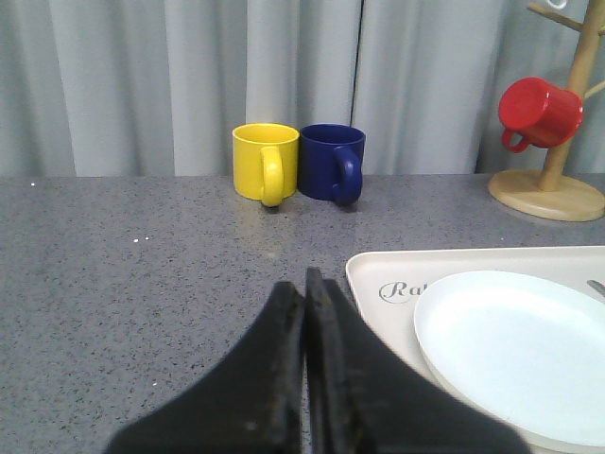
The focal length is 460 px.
In this image, which is closer: the navy mug at pixel x=331, y=150 or the round white plate at pixel x=511, y=340? Reply in plain English.
Looks like the round white plate.
How about the yellow mug at pixel x=266, y=147, does it exceed 17cm across? True or false?
False.
At what distance from the camera does the yellow mug at pixel x=266, y=147 appear? Reply in plain English.
The camera is 57.5cm from the yellow mug at pixel x=266, y=147.
What depth does the camera see the red mug at pixel x=539, y=111 at? Reply in plain English.
The depth is 53.3cm.
need distance the navy mug at pixel x=331, y=150 to the red mug at pixel x=539, y=111
Reply in plain English.
24.2cm or so.
